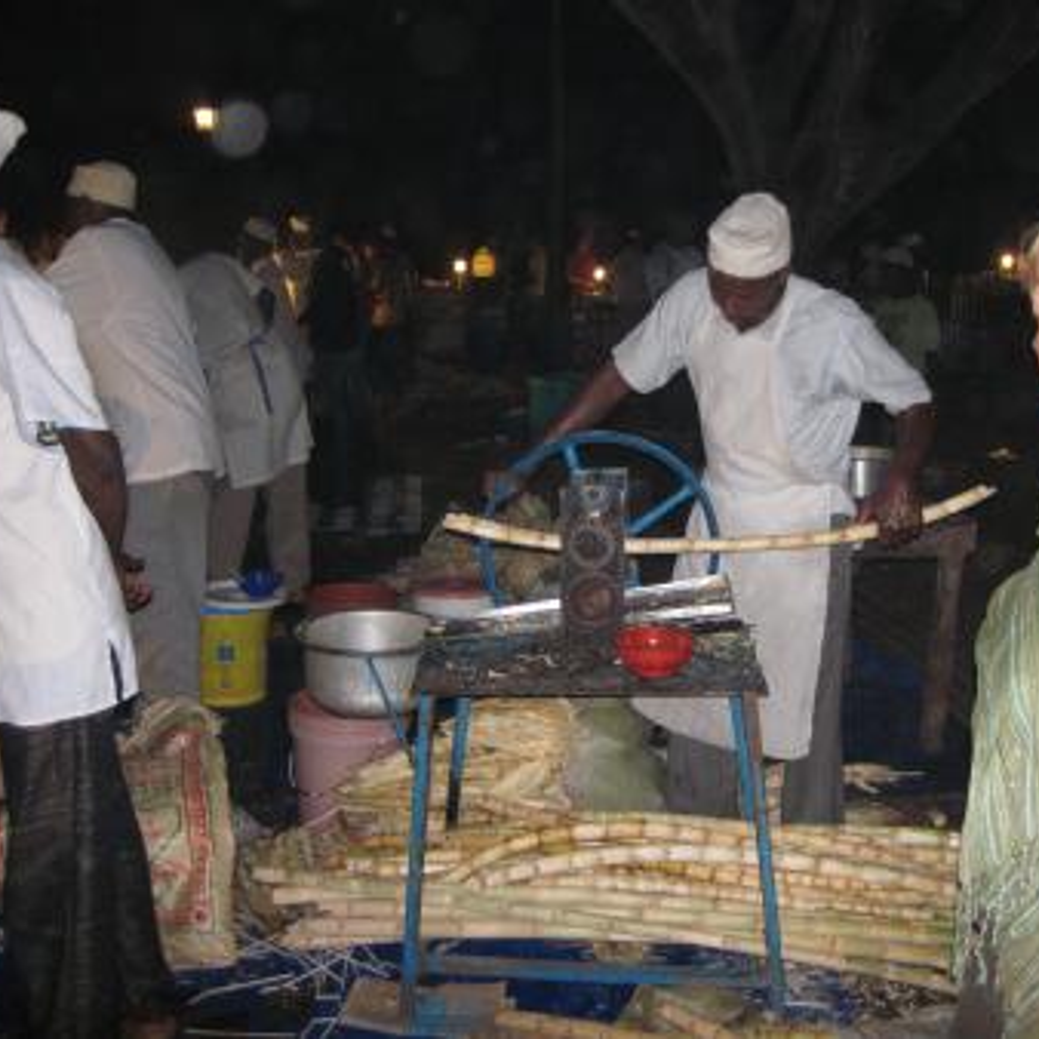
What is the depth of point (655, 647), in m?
3.773
